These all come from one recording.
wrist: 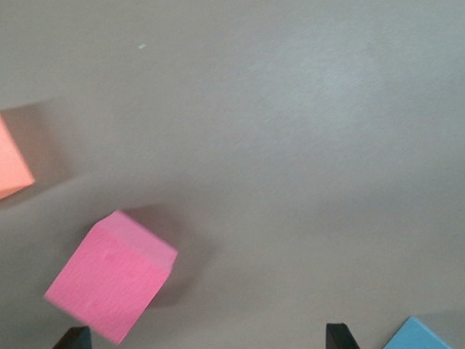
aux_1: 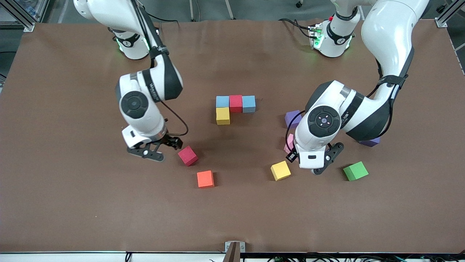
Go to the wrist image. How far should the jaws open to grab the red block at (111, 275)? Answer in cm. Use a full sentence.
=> The physical width of the red block at (111, 275) comes out to 6.0 centimeters.
